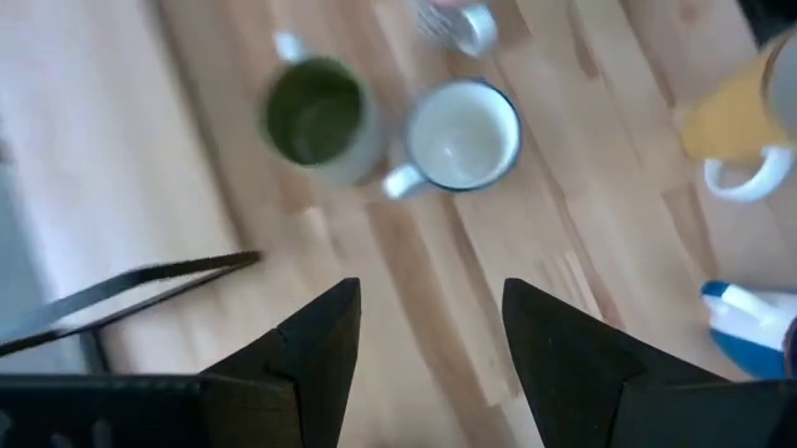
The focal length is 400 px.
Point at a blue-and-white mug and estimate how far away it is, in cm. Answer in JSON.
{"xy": [463, 125], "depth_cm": 31.6}
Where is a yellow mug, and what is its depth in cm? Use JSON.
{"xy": [740, 128], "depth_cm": 29.8}
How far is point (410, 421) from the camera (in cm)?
40.3
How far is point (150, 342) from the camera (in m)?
0.440
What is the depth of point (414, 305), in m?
0.407
